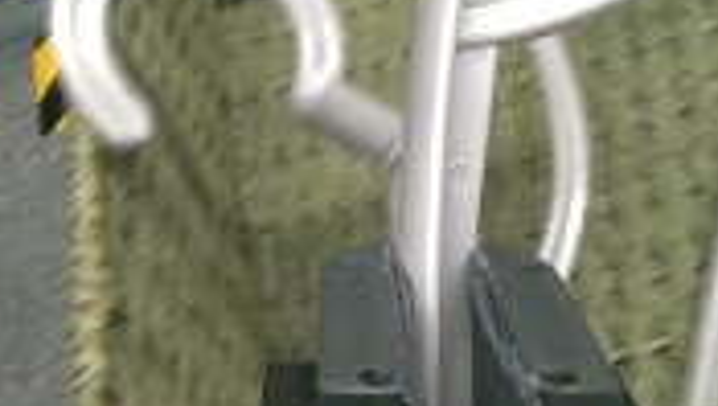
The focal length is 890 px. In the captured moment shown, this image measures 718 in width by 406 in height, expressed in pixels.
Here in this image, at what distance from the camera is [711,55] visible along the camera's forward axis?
0.287 metres

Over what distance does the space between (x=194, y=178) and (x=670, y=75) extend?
0.501 ft

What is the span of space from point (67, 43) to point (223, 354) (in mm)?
88

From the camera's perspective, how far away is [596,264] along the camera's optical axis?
0.264 metres

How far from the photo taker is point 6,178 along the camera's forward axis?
3.792 feet

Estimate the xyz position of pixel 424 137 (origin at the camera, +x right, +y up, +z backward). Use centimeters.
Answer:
(0.7, 0.7, -9.5)

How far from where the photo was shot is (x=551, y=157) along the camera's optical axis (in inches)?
11.13

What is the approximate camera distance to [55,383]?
3.265 feet

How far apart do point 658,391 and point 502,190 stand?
0.078m

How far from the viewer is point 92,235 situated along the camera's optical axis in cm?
17.2

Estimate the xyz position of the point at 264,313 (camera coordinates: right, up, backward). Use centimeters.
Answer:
(-3.0, -3.6, -28.3)

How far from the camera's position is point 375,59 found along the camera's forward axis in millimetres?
322

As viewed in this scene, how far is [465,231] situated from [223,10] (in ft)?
0.886

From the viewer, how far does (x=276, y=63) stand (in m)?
0.333

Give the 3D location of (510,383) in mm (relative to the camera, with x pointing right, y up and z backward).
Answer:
(14, -17, -82)

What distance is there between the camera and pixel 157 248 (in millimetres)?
206

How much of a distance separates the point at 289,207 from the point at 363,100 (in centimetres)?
10.2
